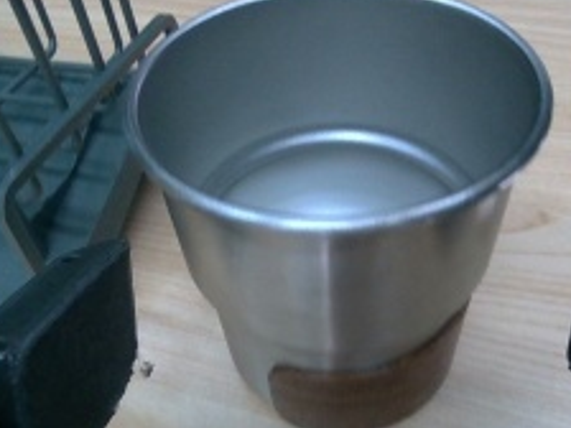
**Question:** How far into the scene is the surface at (90, 197), counting from the camera in cm? A rough figure will do.
**Answer:** 17 cm

**Question:** Less than 20 cm between the lens and the steel cup at (345, 197)?
**Answer:** Yes

**Question:** More than 20 cm between the camera and the surface at (136, 143)?
**Answer:** No

**Question:** Report the depth value at the surface at (567, 70). Give it in cm. A rough figure will do.
**Answer:** 25 cm

**Question:** How far are the steel cup at (345, 197) and the surface at (274, 373) from each other in cm? A rough figure will do.
**Answer:** 4 cm

**Question:** Tell me the distance from the viewpoint to the surface at (164, 319). Give it in cm. A rough figure will do.
**Answer:** 17 cm

